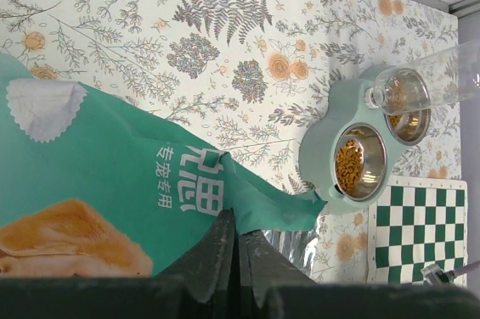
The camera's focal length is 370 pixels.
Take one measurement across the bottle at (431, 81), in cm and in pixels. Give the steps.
True size ~ 7.3 cm
Edge pixels: (423, 57), (439, 105)
Size in pixels = sqrt((439 - 423)**2 + (105 - 57)**2) = 51 px
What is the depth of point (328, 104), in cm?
59.6
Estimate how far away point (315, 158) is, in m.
0.545
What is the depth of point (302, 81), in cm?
56.9
